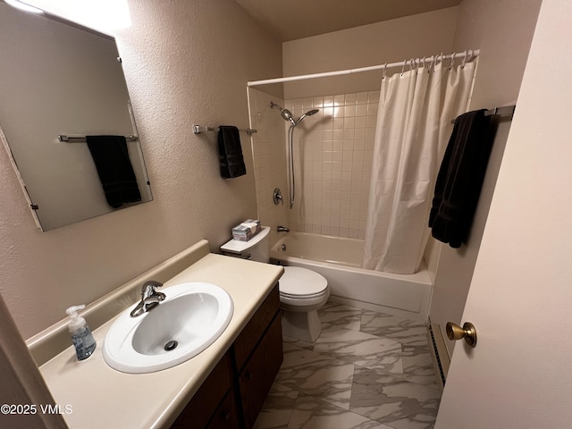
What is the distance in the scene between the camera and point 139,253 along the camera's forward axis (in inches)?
41.4

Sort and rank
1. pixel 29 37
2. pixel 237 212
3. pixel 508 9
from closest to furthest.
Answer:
pixel 29 37 → pixel 508 9 → pixel 237 212

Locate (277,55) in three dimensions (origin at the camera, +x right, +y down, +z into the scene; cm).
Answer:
(-8, -150, 220)

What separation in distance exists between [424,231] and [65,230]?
208 centimetres

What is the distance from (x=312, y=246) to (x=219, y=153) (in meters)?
1.64

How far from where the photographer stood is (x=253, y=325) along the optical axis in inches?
39.4

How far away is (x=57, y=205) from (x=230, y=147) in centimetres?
89

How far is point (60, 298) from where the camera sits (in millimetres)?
797

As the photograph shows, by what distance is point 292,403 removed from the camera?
1.33m

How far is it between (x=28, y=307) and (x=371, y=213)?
6.25ft

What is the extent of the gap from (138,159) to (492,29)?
179 cm

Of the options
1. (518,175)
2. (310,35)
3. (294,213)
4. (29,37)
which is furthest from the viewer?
(294,213)

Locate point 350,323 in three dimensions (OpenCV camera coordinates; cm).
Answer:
(52, 88, 188)

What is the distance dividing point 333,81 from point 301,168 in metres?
0.88

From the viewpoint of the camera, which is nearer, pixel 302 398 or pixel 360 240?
pixel 302 398

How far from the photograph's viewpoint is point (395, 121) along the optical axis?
1631mm

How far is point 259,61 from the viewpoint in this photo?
191 cm

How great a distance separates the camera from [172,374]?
2.22 feet

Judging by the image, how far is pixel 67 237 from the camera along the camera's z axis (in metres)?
0.80

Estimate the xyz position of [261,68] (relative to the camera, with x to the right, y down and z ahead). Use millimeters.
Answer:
(-205, -1217, 1938)

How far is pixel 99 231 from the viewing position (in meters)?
0.90

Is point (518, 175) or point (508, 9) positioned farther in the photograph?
point (508, 9)

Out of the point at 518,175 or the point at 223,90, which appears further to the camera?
the point at 223,90
